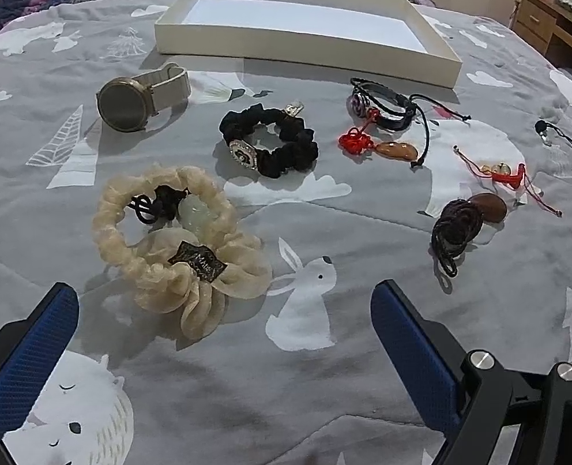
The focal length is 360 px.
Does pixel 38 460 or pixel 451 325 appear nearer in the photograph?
pixel 38 460

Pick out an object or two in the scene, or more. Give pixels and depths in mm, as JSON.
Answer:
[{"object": "cream scrunchie", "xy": [174, 243], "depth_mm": 175}]

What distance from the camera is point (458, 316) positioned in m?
0.181

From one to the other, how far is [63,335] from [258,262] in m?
0.107

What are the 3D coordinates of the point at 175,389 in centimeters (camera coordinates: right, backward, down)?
(-4.6, -14.3, 7.1)

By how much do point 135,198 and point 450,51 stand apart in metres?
0.377

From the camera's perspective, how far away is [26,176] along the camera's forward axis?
199 mm

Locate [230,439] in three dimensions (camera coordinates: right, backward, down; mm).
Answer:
(-19, -133, 89)

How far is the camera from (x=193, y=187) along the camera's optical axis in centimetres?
16.3

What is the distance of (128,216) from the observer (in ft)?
0.641

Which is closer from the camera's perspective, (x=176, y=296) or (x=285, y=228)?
(x=176, y=296)

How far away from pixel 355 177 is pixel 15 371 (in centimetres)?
21.7

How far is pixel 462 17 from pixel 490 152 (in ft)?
1.503

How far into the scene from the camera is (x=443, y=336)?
8.6 centimetres

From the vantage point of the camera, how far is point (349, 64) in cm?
32.8

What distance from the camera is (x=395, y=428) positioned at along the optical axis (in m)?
0.142

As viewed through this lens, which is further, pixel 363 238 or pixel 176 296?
pixel 363 238

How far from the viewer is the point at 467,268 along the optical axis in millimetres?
202
